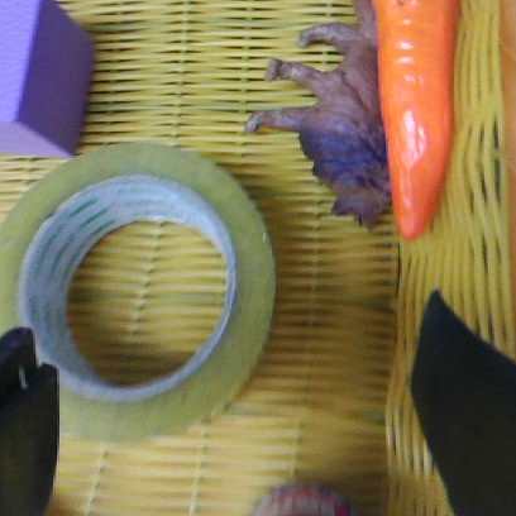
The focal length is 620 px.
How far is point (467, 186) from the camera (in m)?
0.234
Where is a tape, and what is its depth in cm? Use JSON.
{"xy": [115, 186], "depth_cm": 25.4}
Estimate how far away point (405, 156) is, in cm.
24.7
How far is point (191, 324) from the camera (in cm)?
27.7
